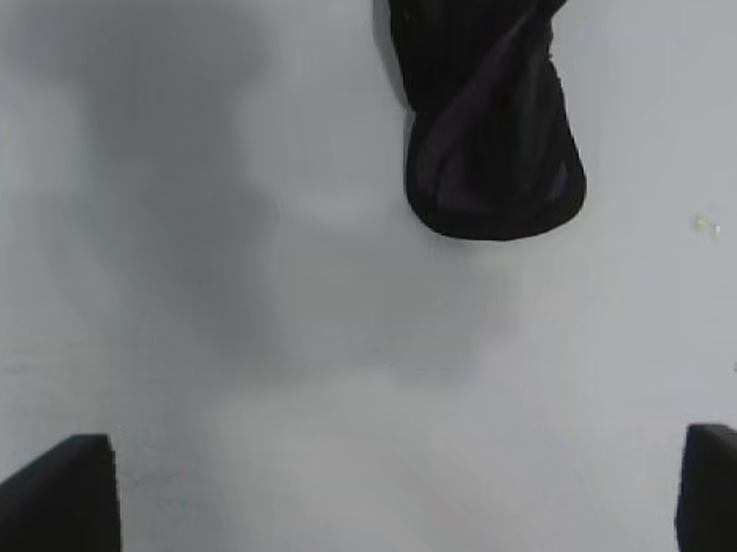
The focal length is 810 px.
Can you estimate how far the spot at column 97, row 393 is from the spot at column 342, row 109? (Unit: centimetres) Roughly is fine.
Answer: 14 centimetres
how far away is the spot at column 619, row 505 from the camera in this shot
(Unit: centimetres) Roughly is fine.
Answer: 25 centimetres
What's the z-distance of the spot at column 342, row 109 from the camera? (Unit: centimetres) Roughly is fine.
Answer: 27 centimetres
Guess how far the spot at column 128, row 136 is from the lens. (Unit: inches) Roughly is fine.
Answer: 11 inches
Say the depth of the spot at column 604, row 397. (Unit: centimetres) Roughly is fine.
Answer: 25 centimetres
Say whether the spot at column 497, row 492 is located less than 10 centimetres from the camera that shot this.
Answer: no
